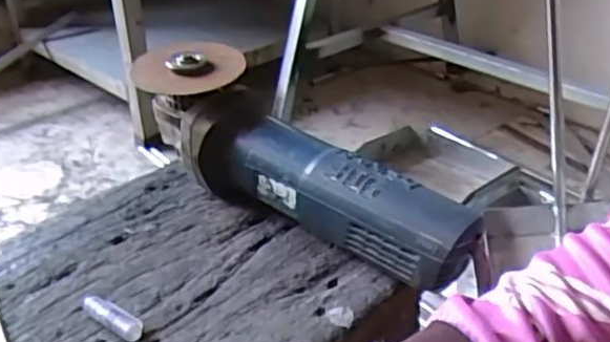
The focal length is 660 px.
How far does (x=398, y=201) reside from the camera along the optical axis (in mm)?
407

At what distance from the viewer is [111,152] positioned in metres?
1.419

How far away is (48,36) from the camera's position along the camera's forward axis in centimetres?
167.6

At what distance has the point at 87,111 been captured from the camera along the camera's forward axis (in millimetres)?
1617

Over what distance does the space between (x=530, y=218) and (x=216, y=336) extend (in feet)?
2.611

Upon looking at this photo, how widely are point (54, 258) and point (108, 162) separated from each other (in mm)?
966

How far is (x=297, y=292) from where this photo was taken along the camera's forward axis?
423 mm

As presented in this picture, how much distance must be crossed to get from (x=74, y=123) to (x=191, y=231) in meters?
1.185

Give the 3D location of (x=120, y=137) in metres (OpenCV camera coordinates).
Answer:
(-0.414, -0.074, 1.469)

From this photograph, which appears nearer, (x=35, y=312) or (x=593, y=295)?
(x=593, y=295)

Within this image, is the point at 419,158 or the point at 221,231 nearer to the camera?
the point at 221,231

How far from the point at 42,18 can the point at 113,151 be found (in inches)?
34.50

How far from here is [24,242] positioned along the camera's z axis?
1.532 feet

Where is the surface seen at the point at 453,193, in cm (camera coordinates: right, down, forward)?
(28.0, 4.3, 124.8)

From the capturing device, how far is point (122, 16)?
1.272m

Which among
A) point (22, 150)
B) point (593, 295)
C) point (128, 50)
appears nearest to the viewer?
point (593, 295)

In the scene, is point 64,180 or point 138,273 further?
point 64,180

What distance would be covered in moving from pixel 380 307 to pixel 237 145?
0.523ft

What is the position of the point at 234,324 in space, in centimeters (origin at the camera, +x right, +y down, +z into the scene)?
(-4.2, 9.2, 39.6)

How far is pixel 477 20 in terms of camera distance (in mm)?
1665

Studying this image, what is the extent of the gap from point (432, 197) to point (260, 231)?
135mm

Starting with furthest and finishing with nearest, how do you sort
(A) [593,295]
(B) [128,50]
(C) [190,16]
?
1. (C) [190,16]
2. (B) [128,50]
3. (A) [593,295]

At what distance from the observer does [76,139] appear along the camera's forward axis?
148.3 centimetres
